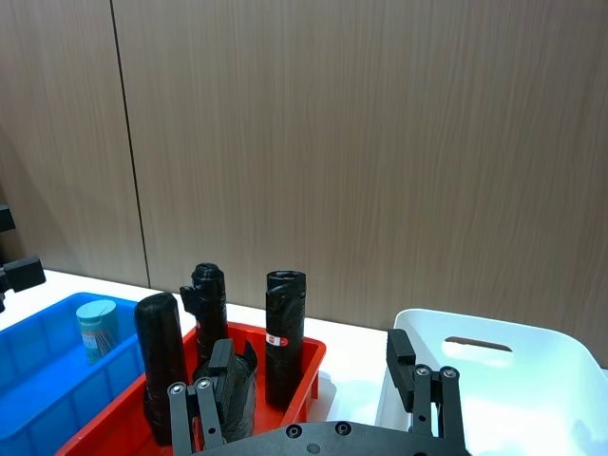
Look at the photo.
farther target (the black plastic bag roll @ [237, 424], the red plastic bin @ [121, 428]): The red plastic bin
